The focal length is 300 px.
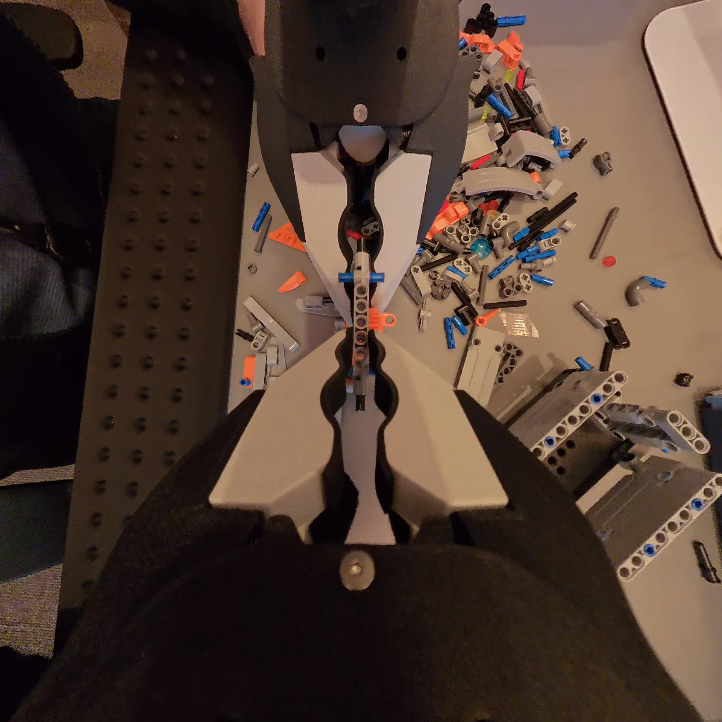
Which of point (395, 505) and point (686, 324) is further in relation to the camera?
point (686, 324)

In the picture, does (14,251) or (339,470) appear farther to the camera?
(14,251)

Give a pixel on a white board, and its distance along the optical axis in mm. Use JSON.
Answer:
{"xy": [687, 97], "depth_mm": 238}

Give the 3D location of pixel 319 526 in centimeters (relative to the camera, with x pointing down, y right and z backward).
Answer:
(11.9, -3.0, -21.7)

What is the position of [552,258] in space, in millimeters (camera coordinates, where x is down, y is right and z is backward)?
(-77, 144, -228)

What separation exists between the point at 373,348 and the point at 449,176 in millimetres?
89

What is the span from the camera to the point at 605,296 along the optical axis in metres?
0.23

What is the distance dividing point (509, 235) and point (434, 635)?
0.817 feet

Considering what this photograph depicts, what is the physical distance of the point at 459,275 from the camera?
22.7 centimetres

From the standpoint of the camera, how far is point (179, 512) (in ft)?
0.20

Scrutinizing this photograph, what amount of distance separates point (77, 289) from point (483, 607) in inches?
13.08

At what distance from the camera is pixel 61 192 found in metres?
0.24

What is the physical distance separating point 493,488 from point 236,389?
0.673ft

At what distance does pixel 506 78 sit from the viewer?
0.25 m

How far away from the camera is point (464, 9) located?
255mm

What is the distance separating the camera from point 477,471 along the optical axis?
0.07 meters

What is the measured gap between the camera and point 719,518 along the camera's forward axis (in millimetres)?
207

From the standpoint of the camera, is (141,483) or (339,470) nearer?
(339,470)
